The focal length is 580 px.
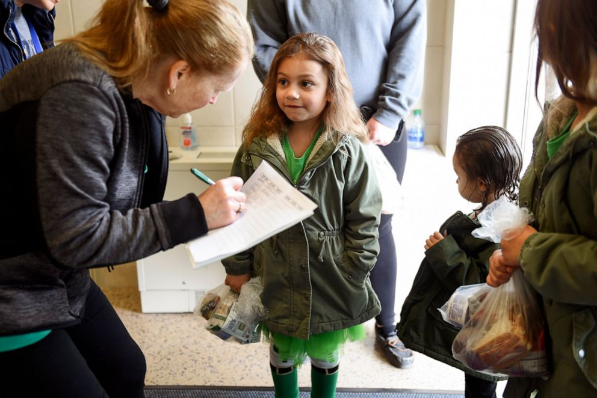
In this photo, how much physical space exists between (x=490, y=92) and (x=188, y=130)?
4.40ft

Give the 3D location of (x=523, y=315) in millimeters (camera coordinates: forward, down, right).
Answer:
(1137, 230, 445)

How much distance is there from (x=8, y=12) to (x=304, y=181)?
2.80ft

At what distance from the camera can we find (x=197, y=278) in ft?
8.39

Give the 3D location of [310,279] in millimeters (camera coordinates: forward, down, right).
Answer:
(1606, 226, 33)

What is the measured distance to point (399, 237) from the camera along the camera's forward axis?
2.39 metres

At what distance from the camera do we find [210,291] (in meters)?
1.71

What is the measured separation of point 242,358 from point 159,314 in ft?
1.82

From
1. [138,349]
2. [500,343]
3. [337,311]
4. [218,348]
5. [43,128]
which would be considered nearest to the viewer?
[43,128]

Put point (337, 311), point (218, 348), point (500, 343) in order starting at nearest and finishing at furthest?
1. point (500, 343)
2. point (337, 311)
3. point (218, 348)

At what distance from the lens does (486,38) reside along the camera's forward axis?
2.41m

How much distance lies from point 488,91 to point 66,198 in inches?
77.9

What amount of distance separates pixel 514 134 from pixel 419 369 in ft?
3.53

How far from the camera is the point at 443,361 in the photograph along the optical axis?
1538 millimetres

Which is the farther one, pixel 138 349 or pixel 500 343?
pixel 138 349

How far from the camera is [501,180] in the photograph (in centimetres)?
147

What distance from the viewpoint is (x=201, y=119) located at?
2660mm

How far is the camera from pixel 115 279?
2852 mm

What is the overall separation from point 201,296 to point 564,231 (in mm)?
1868

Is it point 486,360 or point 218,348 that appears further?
point 218,348

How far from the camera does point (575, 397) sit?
40.3 inches

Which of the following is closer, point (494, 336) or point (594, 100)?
point (594, 100)

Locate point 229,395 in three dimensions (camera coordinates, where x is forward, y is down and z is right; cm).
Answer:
(203, 69, -24)
